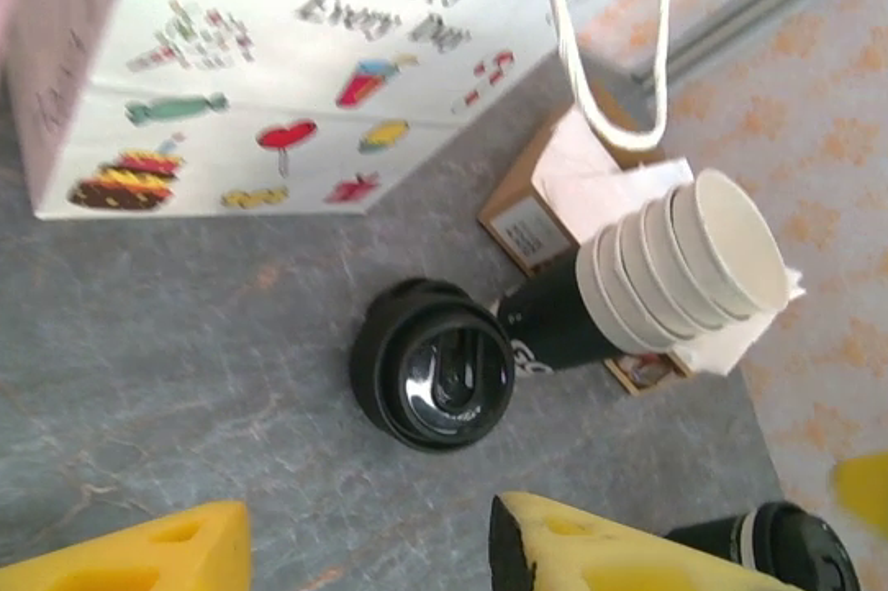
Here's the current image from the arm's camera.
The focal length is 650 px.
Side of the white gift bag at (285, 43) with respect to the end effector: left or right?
left
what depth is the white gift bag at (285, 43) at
approx. 25.0 cm
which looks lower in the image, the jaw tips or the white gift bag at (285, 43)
the jaw tips
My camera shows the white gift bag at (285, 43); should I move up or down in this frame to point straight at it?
up
